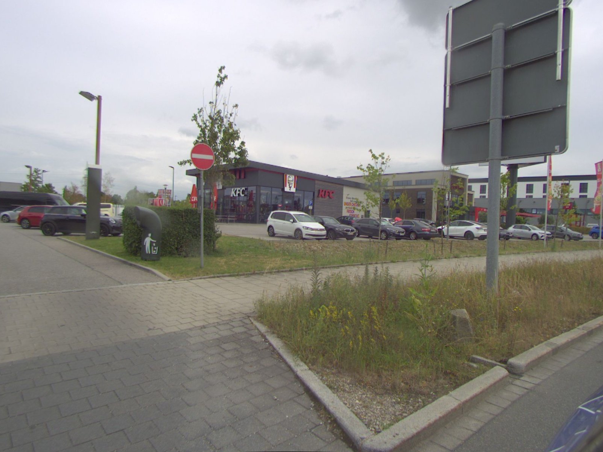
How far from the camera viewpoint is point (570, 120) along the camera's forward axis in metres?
6.92

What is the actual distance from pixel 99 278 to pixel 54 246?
6992 mm

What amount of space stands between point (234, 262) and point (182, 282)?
2.71 meters

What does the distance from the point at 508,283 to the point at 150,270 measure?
8099 millimetres

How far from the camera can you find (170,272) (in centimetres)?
796

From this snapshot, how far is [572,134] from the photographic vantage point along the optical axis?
22.6 feet

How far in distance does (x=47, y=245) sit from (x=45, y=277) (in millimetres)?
7061

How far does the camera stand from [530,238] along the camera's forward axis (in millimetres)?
36357

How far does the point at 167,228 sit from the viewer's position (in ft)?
35.5

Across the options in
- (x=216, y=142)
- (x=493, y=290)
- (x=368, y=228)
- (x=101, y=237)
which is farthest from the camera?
(x=368, y=228)

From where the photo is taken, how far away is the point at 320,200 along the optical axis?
4731 cm

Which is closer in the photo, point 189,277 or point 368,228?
point 189,277

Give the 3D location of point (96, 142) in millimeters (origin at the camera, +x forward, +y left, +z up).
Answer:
(15968, 8933, 3479)

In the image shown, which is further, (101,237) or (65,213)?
(65,213)

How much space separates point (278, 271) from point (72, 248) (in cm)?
765

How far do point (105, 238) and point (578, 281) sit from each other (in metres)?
15.6

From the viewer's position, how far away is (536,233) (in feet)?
120

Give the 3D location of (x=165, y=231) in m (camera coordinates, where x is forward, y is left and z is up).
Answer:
(10.77, 3.96, -0.14)

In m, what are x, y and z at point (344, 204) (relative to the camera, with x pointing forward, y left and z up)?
(50.68, -5.80, 2.77)

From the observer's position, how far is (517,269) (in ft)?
33.2

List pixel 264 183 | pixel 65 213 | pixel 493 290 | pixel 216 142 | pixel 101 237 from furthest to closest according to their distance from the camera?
1. pixel 264 183
2. pixel 65 213
3. pixel 101 237
4. pixel 216 142
5. pixel 493 290

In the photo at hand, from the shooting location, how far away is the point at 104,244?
12807mm

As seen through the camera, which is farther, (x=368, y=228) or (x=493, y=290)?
(x=368, y=228)
